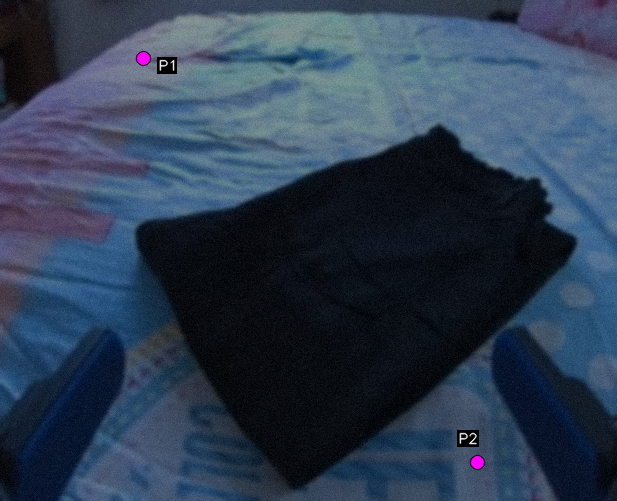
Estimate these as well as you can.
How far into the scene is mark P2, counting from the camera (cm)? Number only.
23.1
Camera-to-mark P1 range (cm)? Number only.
85.7
